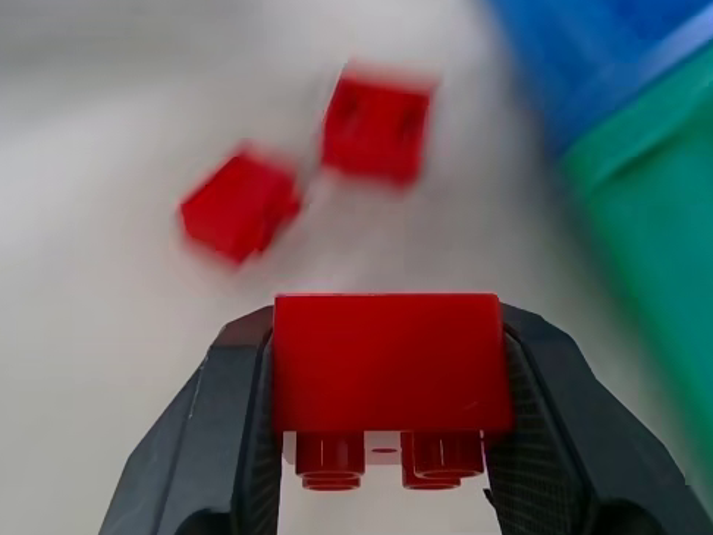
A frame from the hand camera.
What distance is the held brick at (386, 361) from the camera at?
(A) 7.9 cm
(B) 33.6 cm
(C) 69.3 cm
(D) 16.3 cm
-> A
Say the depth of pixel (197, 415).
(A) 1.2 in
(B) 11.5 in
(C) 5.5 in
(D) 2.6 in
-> D
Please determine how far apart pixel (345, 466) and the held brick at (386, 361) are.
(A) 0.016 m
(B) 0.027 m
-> A
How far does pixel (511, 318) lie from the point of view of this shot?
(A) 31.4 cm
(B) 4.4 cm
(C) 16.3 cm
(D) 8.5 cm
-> D
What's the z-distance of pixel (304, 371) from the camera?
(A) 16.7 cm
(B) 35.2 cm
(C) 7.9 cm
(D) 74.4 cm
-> C
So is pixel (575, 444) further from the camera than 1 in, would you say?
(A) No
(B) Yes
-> B
